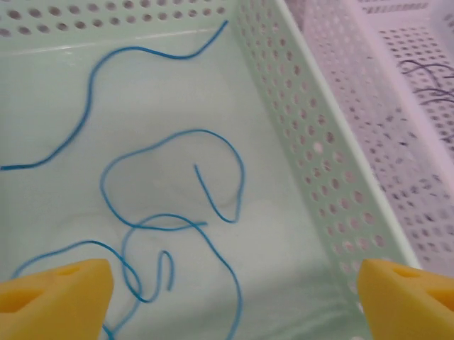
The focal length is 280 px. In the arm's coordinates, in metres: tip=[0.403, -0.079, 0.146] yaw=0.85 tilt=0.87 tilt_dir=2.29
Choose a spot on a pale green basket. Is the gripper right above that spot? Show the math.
Pale green basket: at (284, 106)
Where the gripper would land: (207, 284)
Gap right in the picture ≈ 0.057 m
Gap up in the picture ≈ 0.141 m
Picture right, in the arm's axes = (cos(yaw), sin(yaw)) = (cos(0.85), sin(0.85)) = (0.660, 0.751)
Picture up, in the arm's axes = (-sin(yaw), cos(yaw)) = (-0.751, 0.660)
Move = gap right × picture right + gap up × picture up = 0.057 × (0.660, 0.751) + 0.141 × (-0.751, 0.660) = (-0.068, 0.136) m
Goal = tip + move = (0.403, -0.079) + (-0.068, 0.136) = (0.335, 0.057) m
Length of the move = √((-0.068)² + 0.136²) = 0.152 m
Lined up (within 0.02 m)? 0.152 ≥ 0.02, so no
